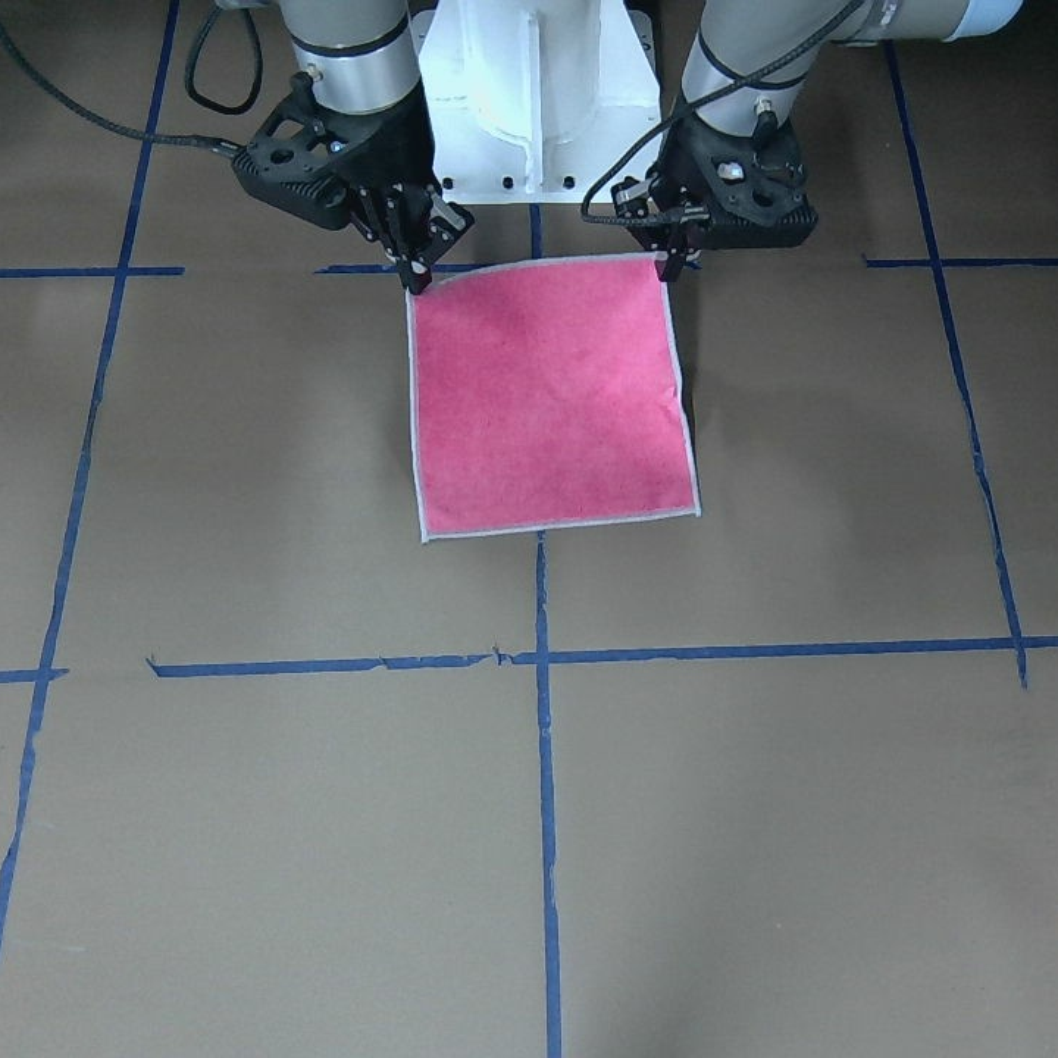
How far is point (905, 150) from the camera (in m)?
1.071
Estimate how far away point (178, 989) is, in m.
0.724
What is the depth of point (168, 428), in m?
0.906
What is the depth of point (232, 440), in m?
0.903
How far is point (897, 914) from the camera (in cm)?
76.1
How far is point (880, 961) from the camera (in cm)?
75.0
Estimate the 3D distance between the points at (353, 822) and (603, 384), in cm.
42.6
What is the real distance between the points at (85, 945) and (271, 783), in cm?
16.4
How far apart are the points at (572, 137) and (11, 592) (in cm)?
67.6
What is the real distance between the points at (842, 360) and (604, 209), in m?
0.285
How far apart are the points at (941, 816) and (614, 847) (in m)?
0.257
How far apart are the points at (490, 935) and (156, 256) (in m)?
0.701
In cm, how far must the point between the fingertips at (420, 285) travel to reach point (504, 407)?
13.4
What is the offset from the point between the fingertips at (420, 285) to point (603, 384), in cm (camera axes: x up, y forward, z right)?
-6.7, 8.6, 14.8
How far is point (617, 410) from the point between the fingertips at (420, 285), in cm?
20.5
